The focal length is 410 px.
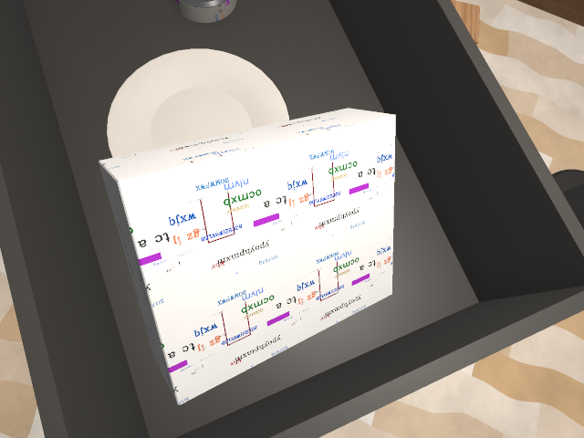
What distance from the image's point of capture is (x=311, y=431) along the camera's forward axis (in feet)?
0.855

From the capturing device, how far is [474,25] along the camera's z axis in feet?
1.680

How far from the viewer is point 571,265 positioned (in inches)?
12.92

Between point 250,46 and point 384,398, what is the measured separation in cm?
44.3

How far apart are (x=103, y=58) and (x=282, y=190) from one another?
36.4 cm

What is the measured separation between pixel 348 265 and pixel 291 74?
0.297 m

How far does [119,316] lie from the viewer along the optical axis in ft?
1.391

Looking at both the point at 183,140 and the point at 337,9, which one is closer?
the point at 183,140

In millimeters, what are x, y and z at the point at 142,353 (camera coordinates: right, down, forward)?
(-151, 136, 417)

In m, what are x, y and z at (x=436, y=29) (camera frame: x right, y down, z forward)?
(0.134, -0.176, 0.383)

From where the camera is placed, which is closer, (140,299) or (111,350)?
(140,299)

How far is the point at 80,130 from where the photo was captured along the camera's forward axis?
0.475 m

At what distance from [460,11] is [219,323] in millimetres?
482

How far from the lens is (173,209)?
239mm

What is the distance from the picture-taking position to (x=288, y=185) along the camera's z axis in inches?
10.99

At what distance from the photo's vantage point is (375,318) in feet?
1.482

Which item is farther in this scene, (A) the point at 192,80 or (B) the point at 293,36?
(B) the point at 293,36

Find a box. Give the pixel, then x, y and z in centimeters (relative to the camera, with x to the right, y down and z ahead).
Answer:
(255, 238), at (-2.4, 1.3, 27.8)
